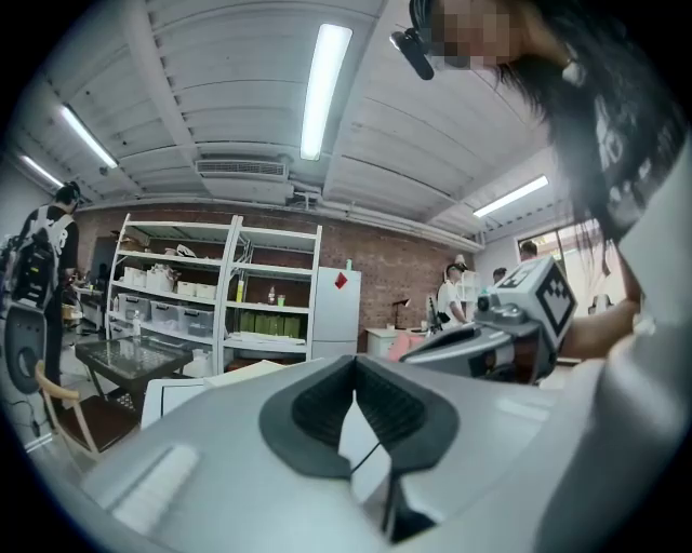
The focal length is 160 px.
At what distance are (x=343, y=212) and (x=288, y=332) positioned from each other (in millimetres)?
1934

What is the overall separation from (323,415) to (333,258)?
260.7 centimetres

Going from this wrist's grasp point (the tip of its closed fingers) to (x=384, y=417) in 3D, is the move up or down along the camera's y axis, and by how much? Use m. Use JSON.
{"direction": "down", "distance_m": 0.021}

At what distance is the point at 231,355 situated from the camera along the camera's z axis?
182.1 centimetres

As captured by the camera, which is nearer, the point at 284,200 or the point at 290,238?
the point at 290,238

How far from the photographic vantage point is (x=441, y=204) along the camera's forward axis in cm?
254.2

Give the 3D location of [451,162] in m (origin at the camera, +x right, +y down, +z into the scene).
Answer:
(1.354, -1.533, 1.713)

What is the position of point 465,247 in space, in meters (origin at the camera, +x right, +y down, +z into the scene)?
(2.762, -0.693, 3.412)

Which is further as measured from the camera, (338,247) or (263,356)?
(338,247)

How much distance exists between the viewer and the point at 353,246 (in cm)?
276.9

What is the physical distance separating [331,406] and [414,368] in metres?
0.048

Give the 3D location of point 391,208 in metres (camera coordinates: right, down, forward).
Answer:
(0.802, -1.303, 2.948)

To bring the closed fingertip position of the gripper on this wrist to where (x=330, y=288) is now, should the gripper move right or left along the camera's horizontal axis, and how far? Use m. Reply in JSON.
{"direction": "left", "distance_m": 0.241}

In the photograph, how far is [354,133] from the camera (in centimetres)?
150.3

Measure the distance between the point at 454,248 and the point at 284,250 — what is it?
12.301ft

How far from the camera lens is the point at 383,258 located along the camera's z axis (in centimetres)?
290.6

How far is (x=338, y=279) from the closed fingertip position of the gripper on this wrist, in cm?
184.6

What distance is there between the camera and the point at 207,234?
1.797 meters

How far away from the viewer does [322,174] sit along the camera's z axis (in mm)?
2166

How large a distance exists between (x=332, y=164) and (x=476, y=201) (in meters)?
2.583

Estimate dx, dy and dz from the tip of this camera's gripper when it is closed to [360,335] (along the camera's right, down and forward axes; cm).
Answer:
(16.3, 90.6, 245.6)

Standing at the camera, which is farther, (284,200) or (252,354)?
(284,200)

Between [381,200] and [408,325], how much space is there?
91.88 inches

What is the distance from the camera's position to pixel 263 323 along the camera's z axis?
1800mm

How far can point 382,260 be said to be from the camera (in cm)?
289.2
